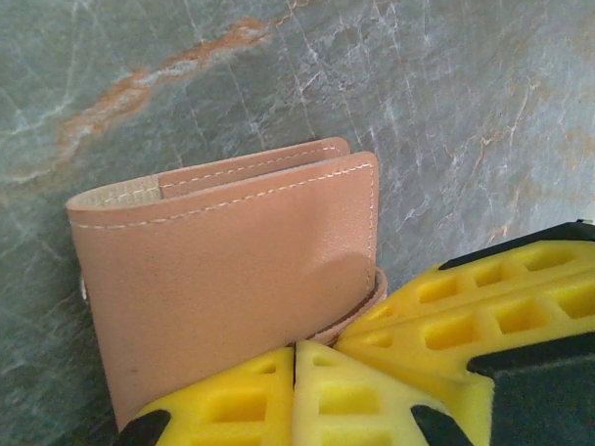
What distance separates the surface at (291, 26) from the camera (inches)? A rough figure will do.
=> 4 in
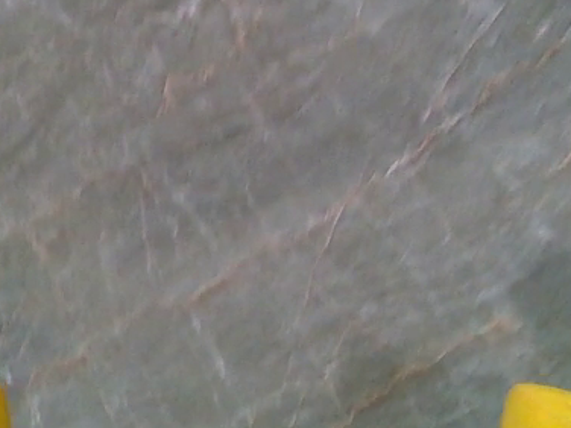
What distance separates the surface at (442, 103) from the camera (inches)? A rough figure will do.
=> 6 in
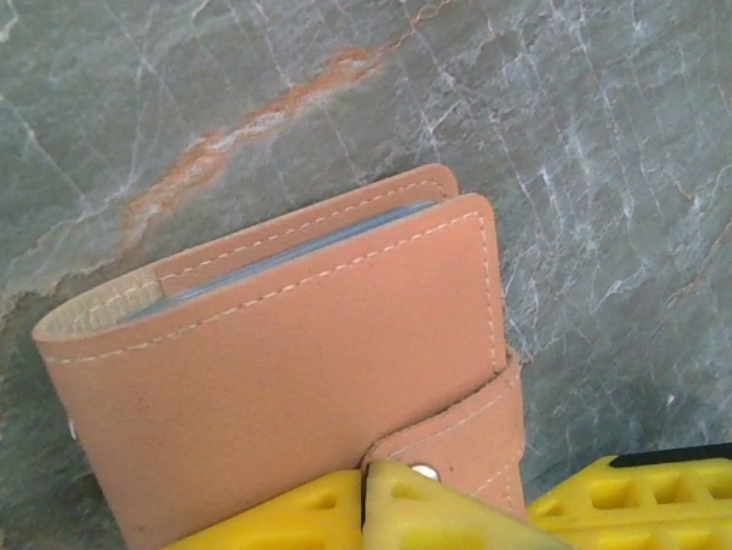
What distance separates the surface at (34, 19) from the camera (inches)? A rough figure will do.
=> 3 in
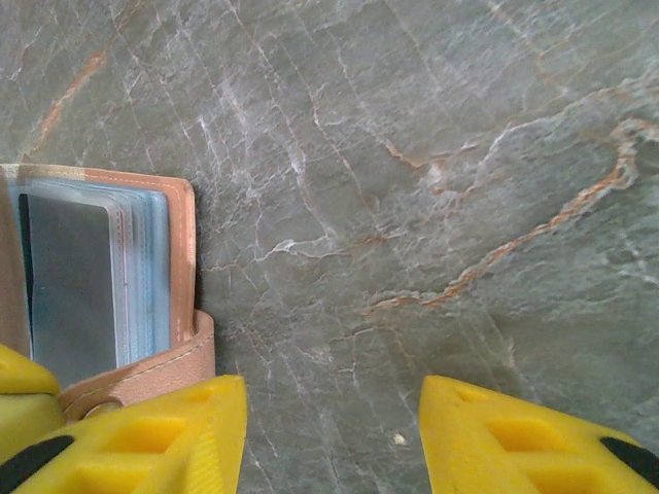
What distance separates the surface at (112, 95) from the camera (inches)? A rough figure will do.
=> 5 in
